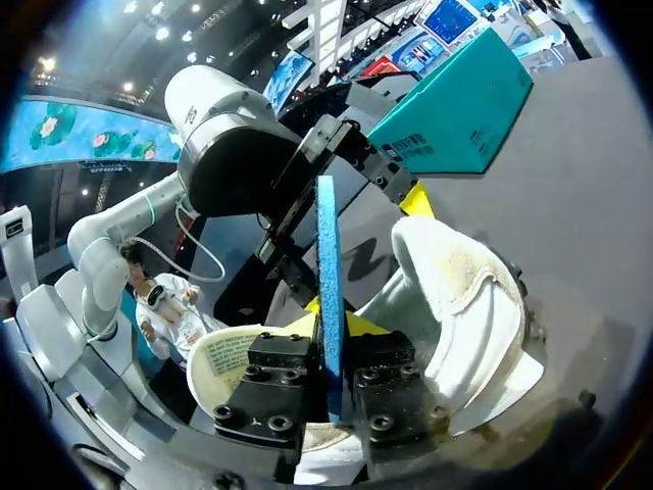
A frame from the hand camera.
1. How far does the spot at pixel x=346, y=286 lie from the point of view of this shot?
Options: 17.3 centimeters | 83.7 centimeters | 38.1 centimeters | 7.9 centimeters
38.1 centimeters
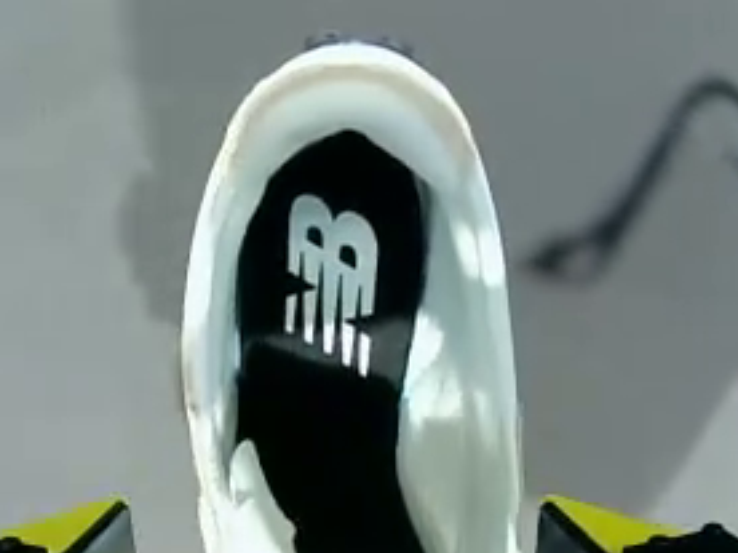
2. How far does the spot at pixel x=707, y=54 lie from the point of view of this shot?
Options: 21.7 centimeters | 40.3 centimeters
21.7 centimeters
